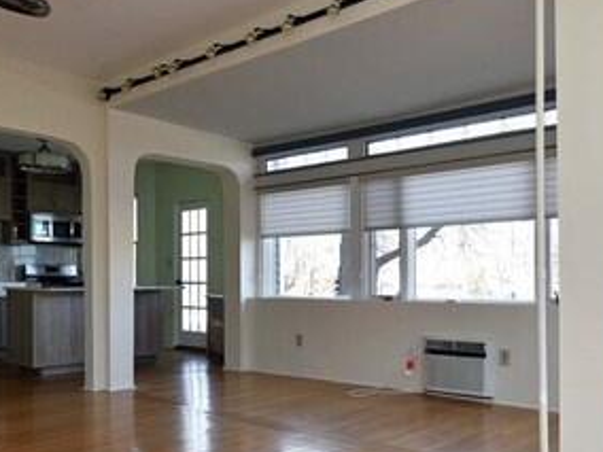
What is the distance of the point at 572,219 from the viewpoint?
9.18 feet

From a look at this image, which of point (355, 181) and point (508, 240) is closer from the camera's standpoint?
point (508, 240)

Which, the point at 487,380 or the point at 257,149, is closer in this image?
the point at 487,380

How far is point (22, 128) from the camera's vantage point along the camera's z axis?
5221 millimetres

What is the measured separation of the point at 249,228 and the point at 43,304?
2.34 m

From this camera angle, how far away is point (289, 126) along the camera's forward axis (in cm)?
629

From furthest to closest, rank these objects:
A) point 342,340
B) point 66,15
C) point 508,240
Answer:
point 342,340 > point 508,240 > point 66,15

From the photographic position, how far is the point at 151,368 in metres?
7.00

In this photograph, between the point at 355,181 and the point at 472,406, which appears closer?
the point at 472,406

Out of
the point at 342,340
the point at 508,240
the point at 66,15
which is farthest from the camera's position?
the point at 342,340

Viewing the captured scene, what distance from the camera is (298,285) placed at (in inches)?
267

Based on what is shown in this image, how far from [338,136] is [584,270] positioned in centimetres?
386

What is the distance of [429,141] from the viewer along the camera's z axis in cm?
567

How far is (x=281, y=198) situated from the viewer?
6795 mm

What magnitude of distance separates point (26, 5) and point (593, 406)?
329cm

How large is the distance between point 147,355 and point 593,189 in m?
5.82

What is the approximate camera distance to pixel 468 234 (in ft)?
17.6

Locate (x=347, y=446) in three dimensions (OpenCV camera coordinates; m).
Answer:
(0.29, 1.37, 3.61)

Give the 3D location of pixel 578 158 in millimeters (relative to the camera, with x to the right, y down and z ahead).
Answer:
(1297, -306, 2816)

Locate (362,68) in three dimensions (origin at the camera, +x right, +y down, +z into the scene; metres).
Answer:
(0.46, -1.14, 4.60)

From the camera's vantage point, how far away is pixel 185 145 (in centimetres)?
640

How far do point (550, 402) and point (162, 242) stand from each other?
21.7ft

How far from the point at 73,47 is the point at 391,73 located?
2449mm
